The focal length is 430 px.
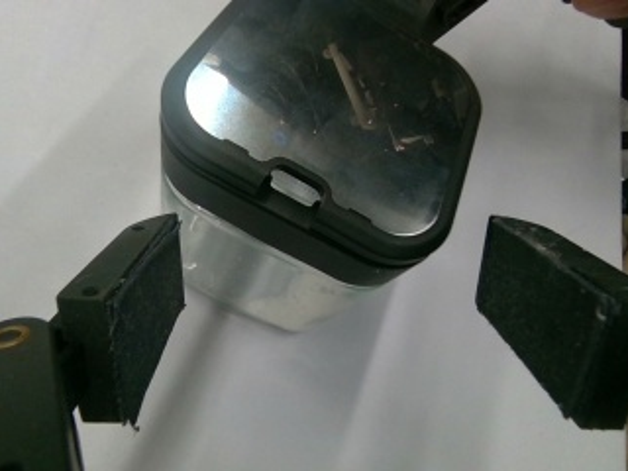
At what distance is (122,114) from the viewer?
18.4 centimetres

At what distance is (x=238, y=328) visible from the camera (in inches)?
6.41

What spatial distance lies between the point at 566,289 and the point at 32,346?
0.289 ft

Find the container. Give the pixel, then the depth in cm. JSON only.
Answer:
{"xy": [318, 159], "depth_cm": 9.8}

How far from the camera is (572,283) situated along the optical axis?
0.076 metres

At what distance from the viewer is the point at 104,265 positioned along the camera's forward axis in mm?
74

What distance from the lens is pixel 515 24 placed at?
30.7 centimetres

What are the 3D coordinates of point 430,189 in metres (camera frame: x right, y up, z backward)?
(0.028, 0.011, -0.105)

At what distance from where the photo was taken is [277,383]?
0.523ft

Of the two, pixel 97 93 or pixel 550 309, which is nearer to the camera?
pixel 550 309

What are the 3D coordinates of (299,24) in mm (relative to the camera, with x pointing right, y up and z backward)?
(-4, 56, -113)

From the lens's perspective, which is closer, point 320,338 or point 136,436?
point 136,436

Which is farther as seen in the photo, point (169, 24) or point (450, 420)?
point (169, 24)

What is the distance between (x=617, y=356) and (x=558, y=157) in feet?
0.755

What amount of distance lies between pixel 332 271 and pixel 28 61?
0.172 meters

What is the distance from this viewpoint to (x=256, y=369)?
15.9 cm

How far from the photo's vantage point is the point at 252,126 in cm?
9.6

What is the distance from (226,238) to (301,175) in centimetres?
2.8
